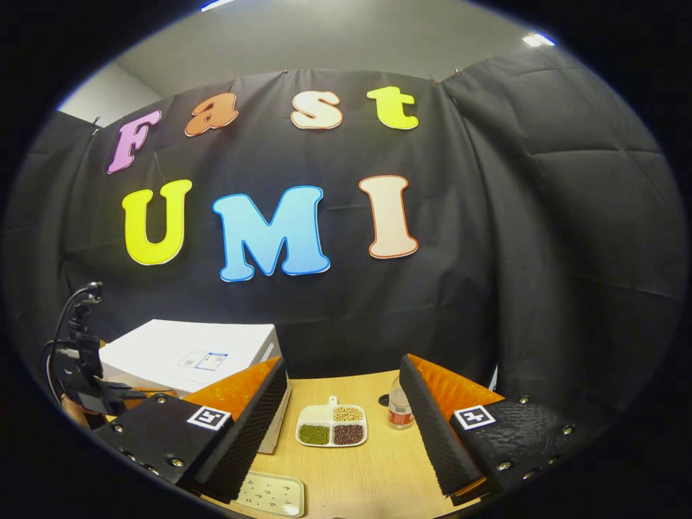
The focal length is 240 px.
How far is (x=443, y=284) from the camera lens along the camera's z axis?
2.302 ft

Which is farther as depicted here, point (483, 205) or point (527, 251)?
point (483, 205)

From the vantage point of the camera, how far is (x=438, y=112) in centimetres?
69.4

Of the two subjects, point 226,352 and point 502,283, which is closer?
point 226,352

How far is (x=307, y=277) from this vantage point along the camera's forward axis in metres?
0.673

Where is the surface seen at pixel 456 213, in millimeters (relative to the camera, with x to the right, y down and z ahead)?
(368, -174, 689)

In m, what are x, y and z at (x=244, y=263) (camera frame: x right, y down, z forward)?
(-0.306, 0.012, 0.641)

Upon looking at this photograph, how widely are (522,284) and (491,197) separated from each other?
0.318m

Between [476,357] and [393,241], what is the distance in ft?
1.979

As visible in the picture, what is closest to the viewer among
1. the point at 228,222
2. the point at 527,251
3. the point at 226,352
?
the point at 226,352

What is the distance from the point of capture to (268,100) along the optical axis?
0.624 meters

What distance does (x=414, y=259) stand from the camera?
70.8 cm

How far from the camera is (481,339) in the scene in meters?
0.688

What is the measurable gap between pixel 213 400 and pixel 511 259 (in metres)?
0.732

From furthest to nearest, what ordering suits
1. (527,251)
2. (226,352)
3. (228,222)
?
(228,222)
(527,251)
(226,352)

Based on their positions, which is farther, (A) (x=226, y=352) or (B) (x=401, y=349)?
(B) (x=401, y=349)

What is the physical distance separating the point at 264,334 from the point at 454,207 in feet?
2.313

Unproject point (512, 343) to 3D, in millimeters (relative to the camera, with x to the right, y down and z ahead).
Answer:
(503, 283, 515)

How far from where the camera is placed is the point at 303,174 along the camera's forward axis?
66.1cm

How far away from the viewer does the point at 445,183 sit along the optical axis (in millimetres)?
697

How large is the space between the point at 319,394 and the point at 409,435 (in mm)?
269

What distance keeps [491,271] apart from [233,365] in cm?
75.5

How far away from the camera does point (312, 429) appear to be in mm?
368
